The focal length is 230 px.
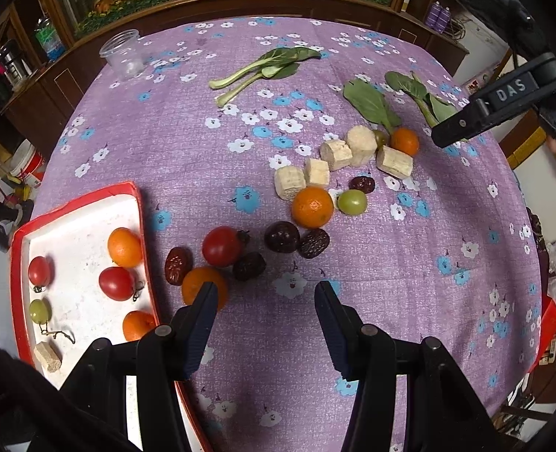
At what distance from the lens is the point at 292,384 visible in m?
0.153

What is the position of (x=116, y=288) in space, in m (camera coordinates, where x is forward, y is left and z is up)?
(0.142, 0.128, -0.050)

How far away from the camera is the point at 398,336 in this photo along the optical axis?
0.170 metres

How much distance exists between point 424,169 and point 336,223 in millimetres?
150

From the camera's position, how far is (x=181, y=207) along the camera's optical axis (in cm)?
20.1

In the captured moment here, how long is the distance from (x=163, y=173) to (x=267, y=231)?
131 millimetres

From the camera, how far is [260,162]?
0.220 meters

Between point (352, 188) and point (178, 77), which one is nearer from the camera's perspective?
point (352, 188)

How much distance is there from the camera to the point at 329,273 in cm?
18.8

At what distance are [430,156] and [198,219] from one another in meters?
0.300

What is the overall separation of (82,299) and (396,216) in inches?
12.97

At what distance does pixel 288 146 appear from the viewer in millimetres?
232

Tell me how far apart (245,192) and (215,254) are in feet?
0.235

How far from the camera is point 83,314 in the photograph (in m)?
0.146

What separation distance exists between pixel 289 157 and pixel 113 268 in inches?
7.66

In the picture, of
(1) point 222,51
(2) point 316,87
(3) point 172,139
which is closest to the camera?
(3) point 172,139

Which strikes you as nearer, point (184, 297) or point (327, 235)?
point (184, 297)

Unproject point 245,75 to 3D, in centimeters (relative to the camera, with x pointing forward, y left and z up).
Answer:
(27.8, 4.5, 22.1)

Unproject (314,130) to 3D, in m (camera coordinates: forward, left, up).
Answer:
(0.241, -0.042, 0.108)

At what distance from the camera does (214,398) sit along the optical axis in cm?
14.3

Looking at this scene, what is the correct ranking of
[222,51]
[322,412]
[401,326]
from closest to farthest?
[322,412] < [401,326] < [222,51]

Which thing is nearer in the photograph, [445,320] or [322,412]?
[322,412]

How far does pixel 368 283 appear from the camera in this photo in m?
0.187
